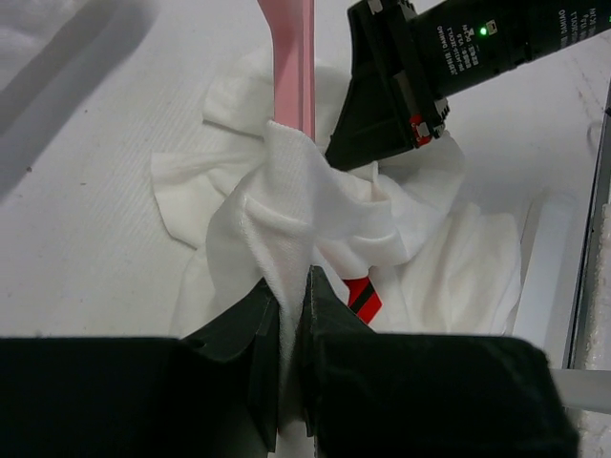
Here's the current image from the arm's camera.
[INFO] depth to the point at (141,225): 313 mm
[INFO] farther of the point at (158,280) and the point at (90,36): The point at (90,36)
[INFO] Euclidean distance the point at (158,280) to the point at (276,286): 215 mm
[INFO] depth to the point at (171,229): 313 mm
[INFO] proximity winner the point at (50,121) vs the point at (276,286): The point at (276,286)
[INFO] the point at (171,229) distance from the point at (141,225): 25 mm
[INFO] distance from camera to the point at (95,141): 332 mm
